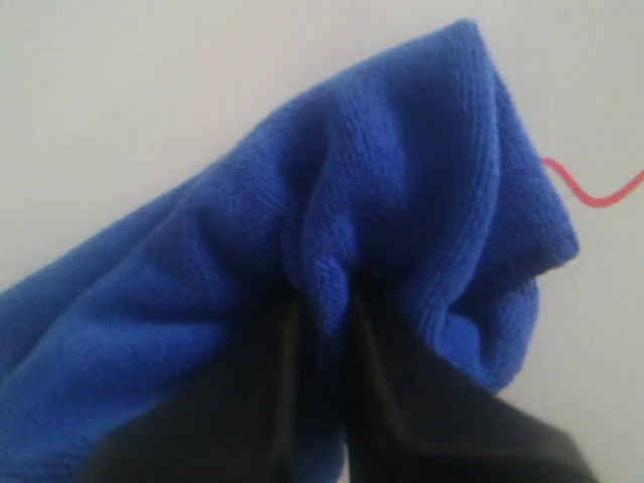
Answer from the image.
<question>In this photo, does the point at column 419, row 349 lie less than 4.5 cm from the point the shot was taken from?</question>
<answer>no</answer>
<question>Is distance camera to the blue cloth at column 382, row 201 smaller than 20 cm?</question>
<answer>yes</answer>
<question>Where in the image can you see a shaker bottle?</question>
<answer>This photo doesn't show any shaker bottle.</answer>
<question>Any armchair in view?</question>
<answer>no</answer>
